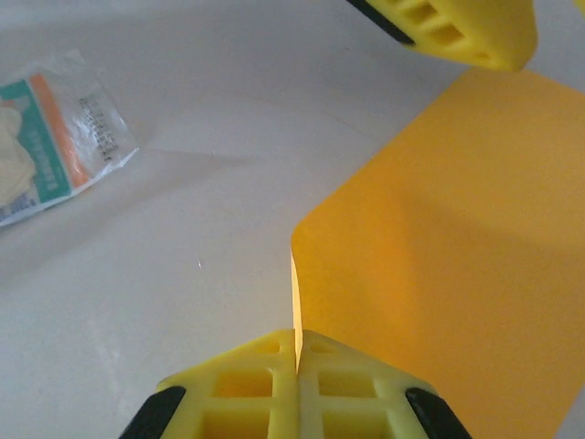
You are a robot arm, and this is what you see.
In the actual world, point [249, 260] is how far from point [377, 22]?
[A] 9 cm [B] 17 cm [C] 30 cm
[A]
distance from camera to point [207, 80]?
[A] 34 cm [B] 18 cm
[B]
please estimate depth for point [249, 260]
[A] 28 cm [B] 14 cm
[B]
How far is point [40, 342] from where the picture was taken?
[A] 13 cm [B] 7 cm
[A]
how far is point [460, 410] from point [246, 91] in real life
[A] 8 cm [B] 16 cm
[B]
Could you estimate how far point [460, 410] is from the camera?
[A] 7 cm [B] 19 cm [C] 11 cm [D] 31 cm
[C]
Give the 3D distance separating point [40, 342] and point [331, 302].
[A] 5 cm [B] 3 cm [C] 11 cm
[C]
